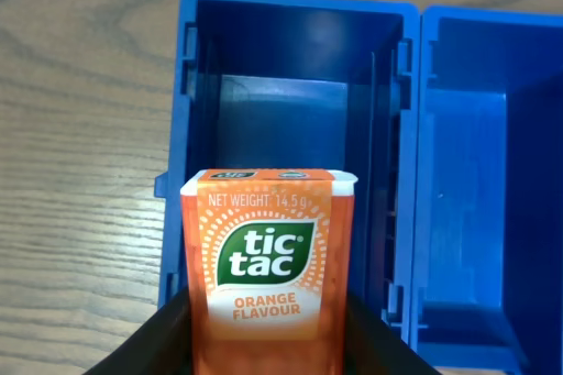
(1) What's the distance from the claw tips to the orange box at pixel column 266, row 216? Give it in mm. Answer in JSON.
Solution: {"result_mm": 36}
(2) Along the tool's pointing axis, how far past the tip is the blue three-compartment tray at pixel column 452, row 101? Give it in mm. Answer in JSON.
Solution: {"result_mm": 160}
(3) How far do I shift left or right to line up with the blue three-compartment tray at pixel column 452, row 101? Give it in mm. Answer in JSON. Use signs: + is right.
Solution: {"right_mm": 111}
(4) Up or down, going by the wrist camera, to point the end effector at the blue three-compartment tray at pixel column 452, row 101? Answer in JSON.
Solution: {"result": "up"}
